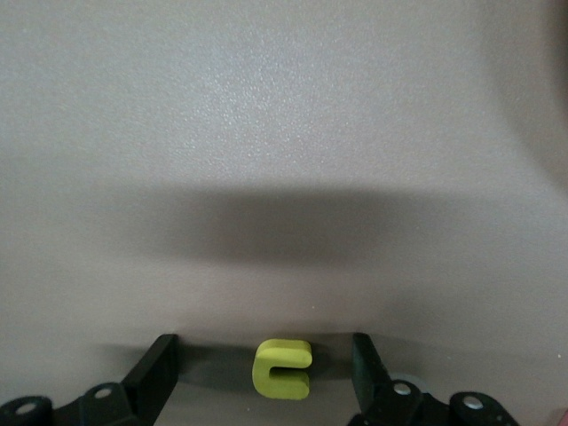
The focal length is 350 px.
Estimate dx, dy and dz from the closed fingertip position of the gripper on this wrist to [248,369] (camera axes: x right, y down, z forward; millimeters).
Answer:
(-6, 5, -14)

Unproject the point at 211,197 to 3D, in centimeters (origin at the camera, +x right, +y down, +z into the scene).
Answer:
(-3.0, -0.8, 13.9)

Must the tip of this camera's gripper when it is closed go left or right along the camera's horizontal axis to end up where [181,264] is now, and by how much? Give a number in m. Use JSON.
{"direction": "left", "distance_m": 0.033}

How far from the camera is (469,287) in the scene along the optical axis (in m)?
0.144

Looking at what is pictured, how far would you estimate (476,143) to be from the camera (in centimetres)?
13.5

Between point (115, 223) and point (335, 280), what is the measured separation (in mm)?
93

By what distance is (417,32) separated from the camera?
0.129m

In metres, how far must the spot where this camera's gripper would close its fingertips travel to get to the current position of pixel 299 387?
0.026

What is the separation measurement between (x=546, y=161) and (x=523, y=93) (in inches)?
1.12

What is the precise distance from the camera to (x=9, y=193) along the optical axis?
13.8 cm

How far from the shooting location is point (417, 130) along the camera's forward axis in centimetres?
13.4

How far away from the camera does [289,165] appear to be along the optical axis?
0.137m

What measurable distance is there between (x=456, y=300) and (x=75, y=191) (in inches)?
6.47

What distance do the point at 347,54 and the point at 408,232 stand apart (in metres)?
0.074

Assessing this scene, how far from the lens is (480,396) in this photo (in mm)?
100

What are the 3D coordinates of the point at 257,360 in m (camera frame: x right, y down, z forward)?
(-0.012, 0.061, 0.145)

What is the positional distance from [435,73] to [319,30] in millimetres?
47

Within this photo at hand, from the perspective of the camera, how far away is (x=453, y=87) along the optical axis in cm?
13.2

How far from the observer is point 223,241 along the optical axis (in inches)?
5.57

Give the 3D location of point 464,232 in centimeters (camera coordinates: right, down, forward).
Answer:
(7.3, 0.7, 14.1)

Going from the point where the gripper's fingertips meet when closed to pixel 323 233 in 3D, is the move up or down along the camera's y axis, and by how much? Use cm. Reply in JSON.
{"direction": "up", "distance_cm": 5.5}

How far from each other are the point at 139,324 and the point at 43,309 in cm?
4.1
